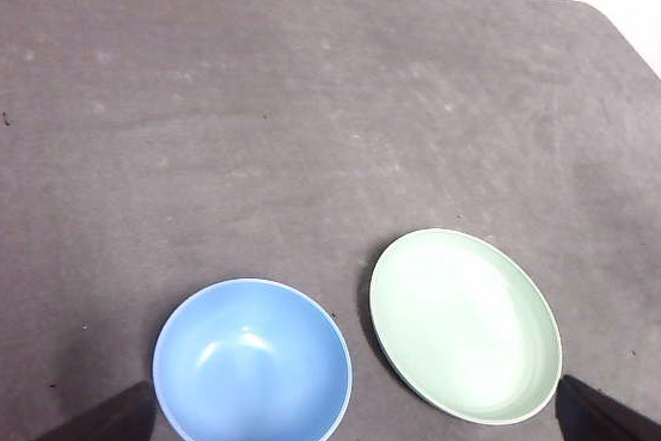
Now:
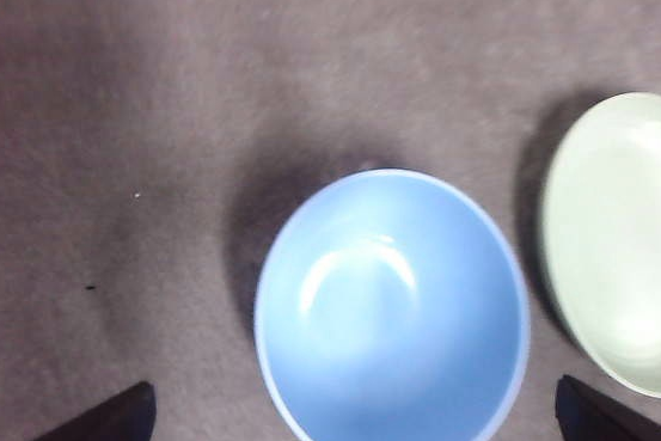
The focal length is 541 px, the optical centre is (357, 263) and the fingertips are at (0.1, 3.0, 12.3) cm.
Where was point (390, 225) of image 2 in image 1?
[251, 320]
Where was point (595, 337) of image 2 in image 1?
[442, 395]
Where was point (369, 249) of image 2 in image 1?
[240, 339]
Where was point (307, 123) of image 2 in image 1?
[201, 274]
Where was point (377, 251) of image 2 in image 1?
[245, 340]
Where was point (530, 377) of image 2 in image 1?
[391, 426]
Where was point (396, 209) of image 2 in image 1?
[256, 309]
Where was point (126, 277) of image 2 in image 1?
[76, 378]
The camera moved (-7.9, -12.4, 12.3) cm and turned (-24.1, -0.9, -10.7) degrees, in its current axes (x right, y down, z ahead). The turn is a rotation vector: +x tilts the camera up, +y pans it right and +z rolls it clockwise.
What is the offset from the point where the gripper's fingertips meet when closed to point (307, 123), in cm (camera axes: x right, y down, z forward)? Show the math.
In image 1: (201, 274)
Lens distortion: small
With the camera's turn undone = (201, 274) rotated by (24.1, 0.9, 10.7) degrees = (219, 3)
Disparity in y = 3 - 123 = -120 px
Pixels from centre = 3 - 263 = -260 px
Depth = (focal length × move down - pixels from centre × move ahead) / disparity = (541 × (-12.4) - (-260) × 12.3) / (-120) = (-6708.4 - (-3198)) / (-120) = -3510.4 / (-120) = 29.3 cm
Right of the camera = (x - centre x) × depth / focal length = (307 - 357) × 29.3 / 541 = -2.7 cm
Down from the camera = (y - centre y) × depth / focal length = (123 - 263) × 29.3 / 541 = -7.6 cm
Offset = (right, down, depth) - fingertips = (-2.7, -7.6, 29.3) - (0.1, 3.0, 12.3) = (-2.8, -10.6, 17.0) cm
Between the fingers? no
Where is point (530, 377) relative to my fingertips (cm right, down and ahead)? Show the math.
In image 1: (391, 426)
Lens distortion: small
With the camera's turn undone = (391, 426) rotated by (24.1, 0.9, 10.7) degrees = (389, 199)
Disparity in y = 199 - 377 = -178 px
Pixels from centre = 199 - 263 = -64 px
Depth = (focal length × move down - pixels from centre × move ahead) / disparity = (541 × (-12.4) - (-64) × 12.3) / (-178) = (-6708.4 - (-787.2)) / (-178) = -5921.2 / (-178) = 33.3 cm
Right of the camera = (x - centre x) × depth / focal length = (530 - 357) × 33.3 / 541 = 10.6 cm
Down from the camera = (y - centre y) × depth / focal length = (377 - 263) × 33.3 / 541 = 7.0 cm
Offset = (right, down, depth) - fingertips = (10.6, 7.0, 33.3) - (0.1, 3.0, 12.3) = (10.5, 4.0, 21.0) cm
Between the fingers? no
